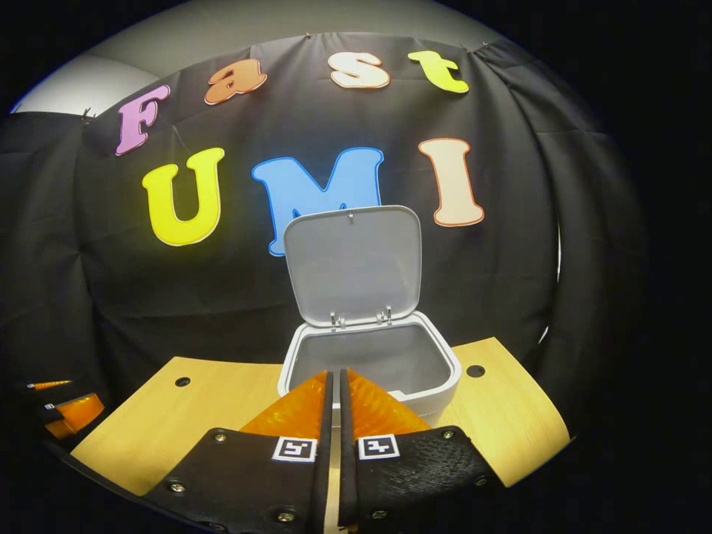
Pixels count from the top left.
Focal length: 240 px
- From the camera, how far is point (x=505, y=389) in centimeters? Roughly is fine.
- Around 44 centimeters.
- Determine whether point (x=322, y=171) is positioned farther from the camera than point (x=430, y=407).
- Yes.
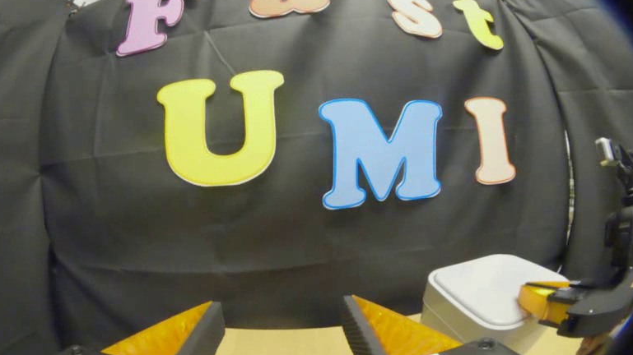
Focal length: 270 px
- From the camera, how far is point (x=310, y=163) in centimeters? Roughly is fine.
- Around 80 centimeters.
